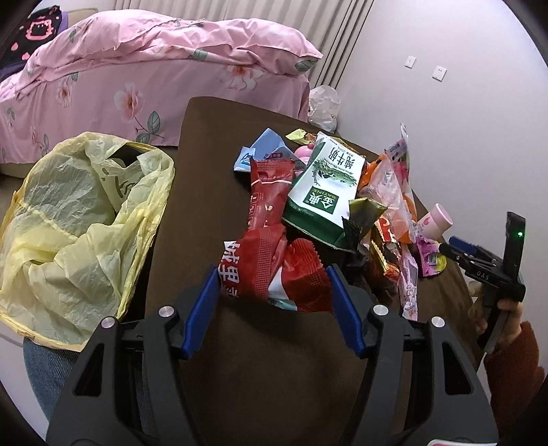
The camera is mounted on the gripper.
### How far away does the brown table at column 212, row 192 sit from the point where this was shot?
196 millimetres.

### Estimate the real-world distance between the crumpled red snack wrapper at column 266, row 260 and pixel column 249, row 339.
59 millimetres.

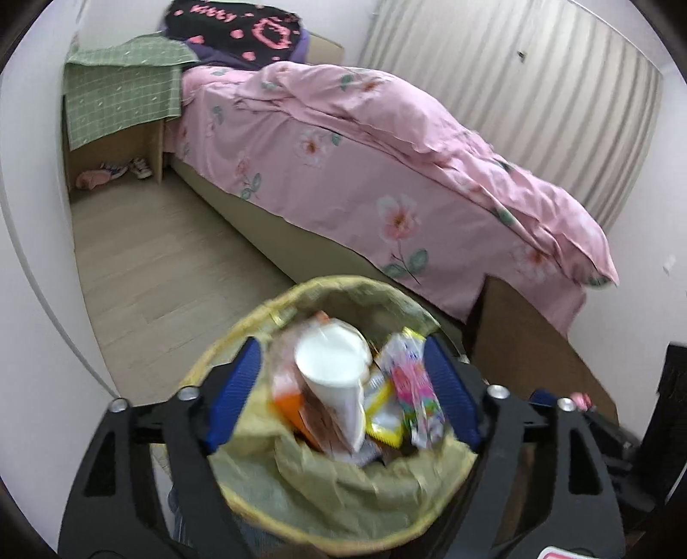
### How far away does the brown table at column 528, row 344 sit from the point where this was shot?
294 millimetres.

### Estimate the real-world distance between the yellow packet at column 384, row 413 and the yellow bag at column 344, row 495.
98 millimetres.

